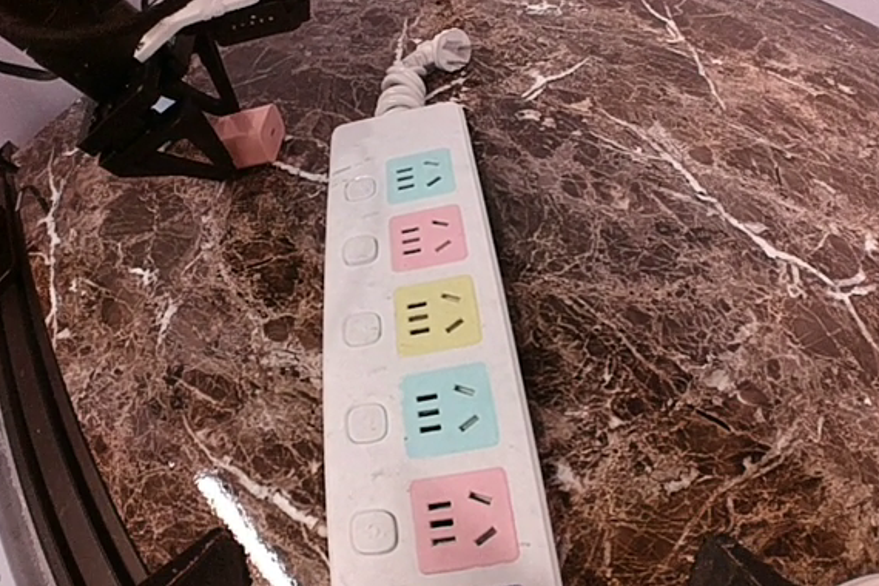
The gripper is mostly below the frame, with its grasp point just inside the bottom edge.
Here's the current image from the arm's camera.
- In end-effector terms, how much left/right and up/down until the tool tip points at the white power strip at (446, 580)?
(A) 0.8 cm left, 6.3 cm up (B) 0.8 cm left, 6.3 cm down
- (B) 0.8 cm left, 6.3 cm down
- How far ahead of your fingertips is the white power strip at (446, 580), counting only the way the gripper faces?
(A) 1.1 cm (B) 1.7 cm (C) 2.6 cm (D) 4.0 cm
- (D) 4.0 cm
